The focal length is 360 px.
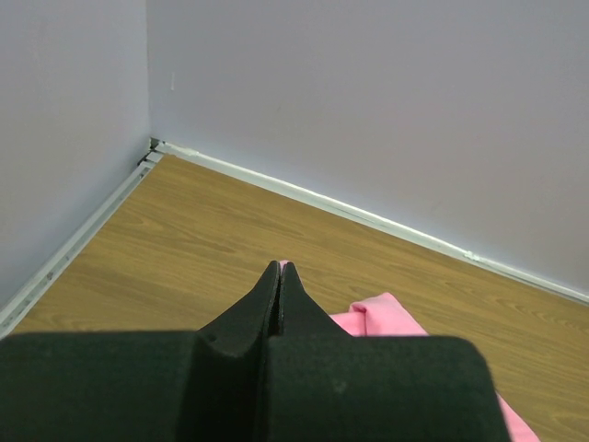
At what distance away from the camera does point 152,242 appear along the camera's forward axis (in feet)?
1.597

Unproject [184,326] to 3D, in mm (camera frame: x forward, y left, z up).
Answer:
(422, 132, -119)

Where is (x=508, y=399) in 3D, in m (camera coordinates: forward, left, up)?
(0.472, -0.280, -0.230)

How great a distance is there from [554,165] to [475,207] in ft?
0.411

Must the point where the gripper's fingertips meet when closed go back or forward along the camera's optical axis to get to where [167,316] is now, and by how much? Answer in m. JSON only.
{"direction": "forward", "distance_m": 0.275}

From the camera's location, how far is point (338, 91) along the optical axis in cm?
52.1

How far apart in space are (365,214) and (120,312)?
422 millimetres

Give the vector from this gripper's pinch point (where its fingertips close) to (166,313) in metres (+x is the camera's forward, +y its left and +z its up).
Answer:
(0.277, 0.149, -0.086)

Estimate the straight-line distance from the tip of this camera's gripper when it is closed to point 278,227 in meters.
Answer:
0.418

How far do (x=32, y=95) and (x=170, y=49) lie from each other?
231 mm

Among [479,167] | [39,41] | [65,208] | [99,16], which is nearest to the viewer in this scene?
[39,41]

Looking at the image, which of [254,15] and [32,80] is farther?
[254,15]

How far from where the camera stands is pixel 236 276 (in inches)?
19.19

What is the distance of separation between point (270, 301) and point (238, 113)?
528 millimetres

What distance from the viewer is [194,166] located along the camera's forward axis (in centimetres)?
61.2

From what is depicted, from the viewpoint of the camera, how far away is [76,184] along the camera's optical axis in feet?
1.583

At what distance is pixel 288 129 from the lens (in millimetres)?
581

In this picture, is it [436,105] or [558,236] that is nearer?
[436,105]

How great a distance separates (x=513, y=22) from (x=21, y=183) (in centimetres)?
58.5

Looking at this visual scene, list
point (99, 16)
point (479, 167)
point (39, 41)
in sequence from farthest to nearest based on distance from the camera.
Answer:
point (479, 167) → point (99, 16) → point (39, 41)

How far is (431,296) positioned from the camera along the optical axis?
556 millimetres

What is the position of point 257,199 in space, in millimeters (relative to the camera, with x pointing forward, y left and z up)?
(598, 66, 43)

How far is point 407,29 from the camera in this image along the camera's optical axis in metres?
0.448

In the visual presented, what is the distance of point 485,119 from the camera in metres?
0.500

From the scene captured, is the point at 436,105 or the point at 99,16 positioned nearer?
the point at 99,16

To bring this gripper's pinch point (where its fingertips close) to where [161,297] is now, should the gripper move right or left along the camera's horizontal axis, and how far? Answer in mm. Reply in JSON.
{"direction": "left", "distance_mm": 159}

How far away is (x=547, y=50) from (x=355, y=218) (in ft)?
1.144
